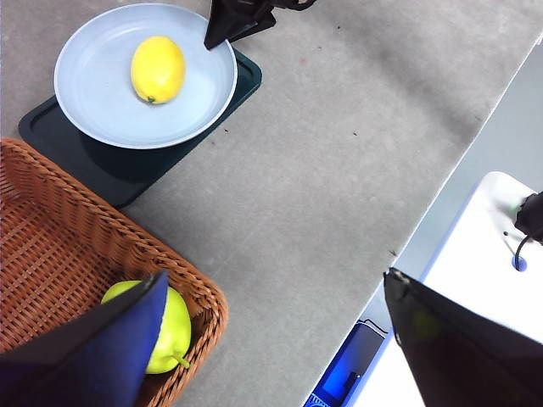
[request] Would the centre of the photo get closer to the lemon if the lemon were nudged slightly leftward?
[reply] No
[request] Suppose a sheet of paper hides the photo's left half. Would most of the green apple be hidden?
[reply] Yes
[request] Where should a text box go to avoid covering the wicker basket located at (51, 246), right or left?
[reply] Right
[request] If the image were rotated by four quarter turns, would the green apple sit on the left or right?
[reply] Left
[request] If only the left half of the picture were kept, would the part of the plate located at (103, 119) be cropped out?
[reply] No
